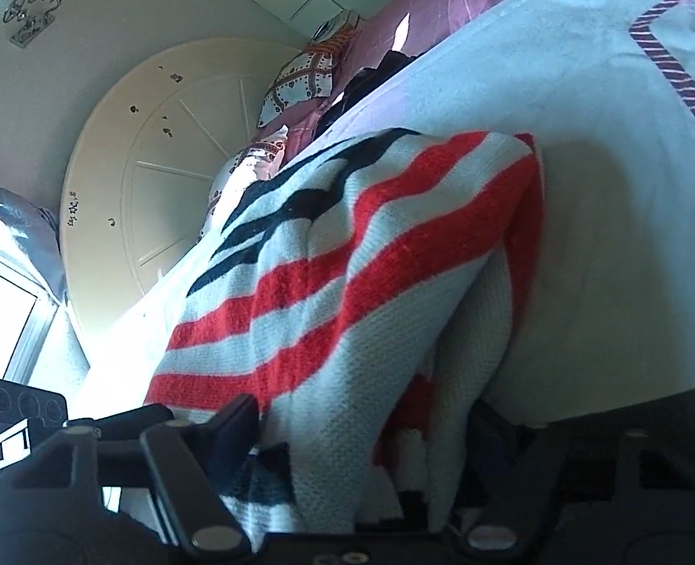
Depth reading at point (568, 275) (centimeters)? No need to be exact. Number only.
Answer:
14
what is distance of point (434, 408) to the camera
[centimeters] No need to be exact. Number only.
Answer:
10
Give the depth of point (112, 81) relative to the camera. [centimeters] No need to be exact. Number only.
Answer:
156
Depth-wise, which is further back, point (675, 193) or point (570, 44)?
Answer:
point (570, 44)
